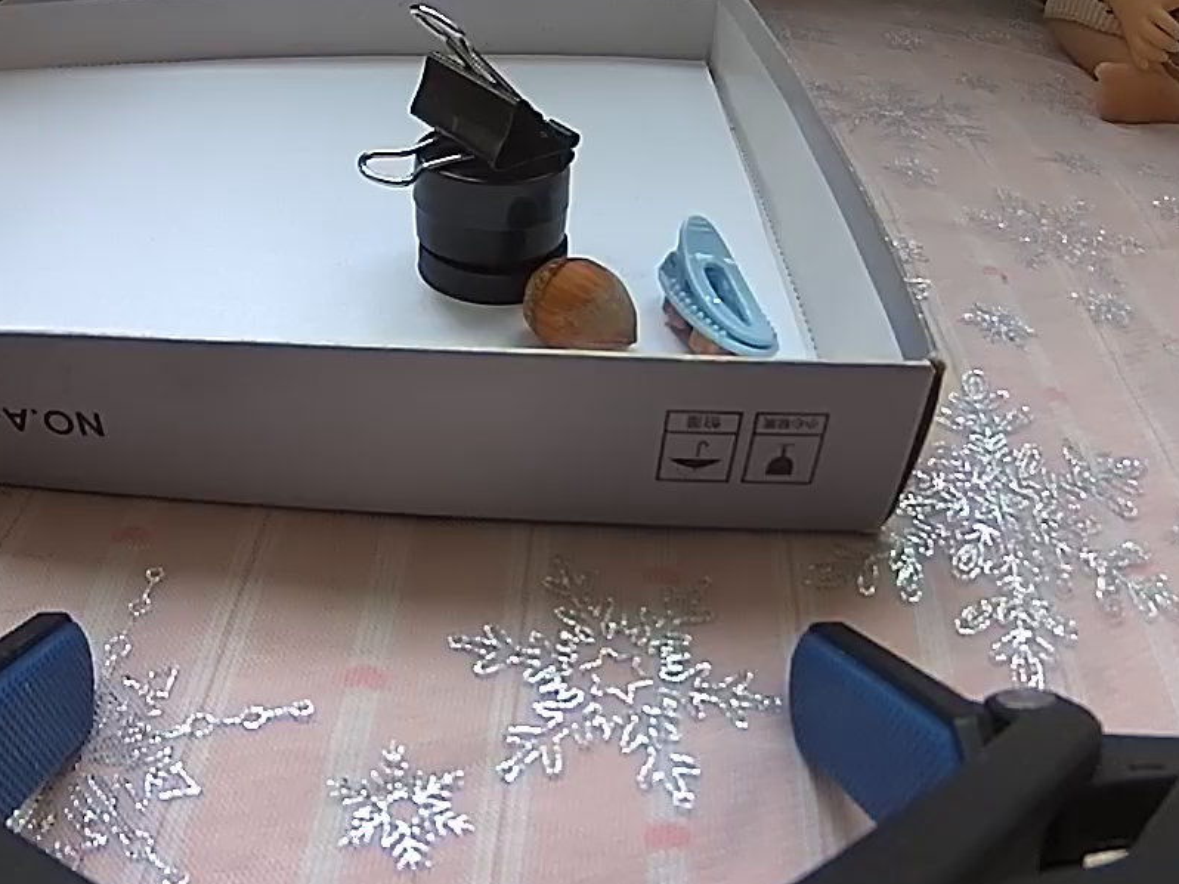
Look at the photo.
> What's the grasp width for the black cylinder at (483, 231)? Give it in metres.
0.031 metres.
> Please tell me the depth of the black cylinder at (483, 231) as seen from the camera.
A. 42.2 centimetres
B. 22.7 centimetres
B
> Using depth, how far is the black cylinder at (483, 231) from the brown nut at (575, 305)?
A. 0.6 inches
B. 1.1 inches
B
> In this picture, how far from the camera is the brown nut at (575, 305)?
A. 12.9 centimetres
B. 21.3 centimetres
B
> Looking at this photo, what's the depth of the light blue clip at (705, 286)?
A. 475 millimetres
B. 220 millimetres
B
